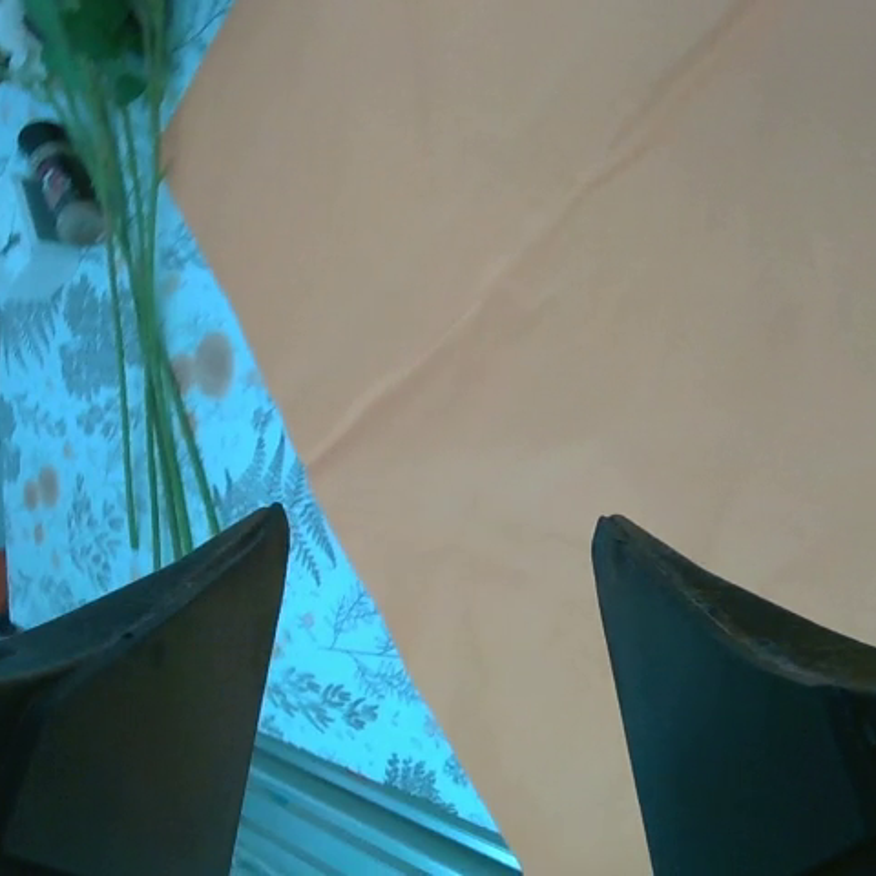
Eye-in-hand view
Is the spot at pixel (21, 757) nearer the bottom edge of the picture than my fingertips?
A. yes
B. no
A
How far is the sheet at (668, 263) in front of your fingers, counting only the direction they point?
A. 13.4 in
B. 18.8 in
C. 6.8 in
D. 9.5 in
C
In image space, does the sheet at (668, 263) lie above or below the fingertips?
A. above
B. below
A
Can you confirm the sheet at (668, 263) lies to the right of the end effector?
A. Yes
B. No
A
